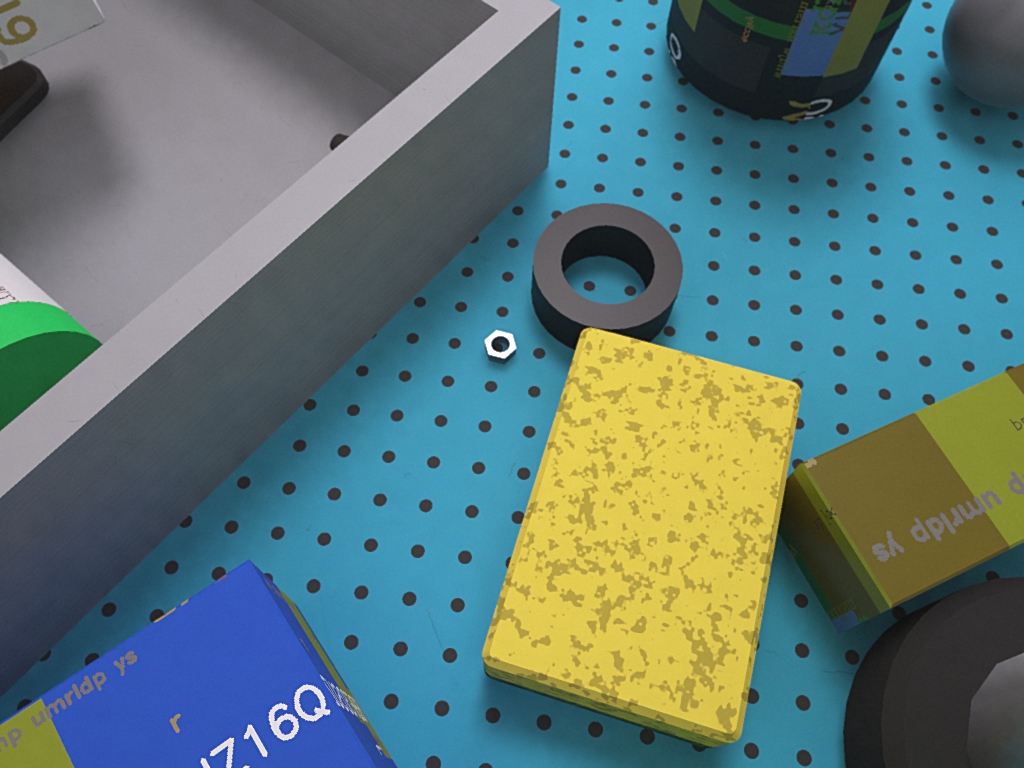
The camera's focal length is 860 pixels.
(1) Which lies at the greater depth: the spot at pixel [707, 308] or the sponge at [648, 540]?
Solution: The spot at pixel [707, 308].
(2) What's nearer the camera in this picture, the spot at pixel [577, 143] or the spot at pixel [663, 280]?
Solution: The spot at pixel [663, 280].
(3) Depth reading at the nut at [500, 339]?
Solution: About 0.300m.
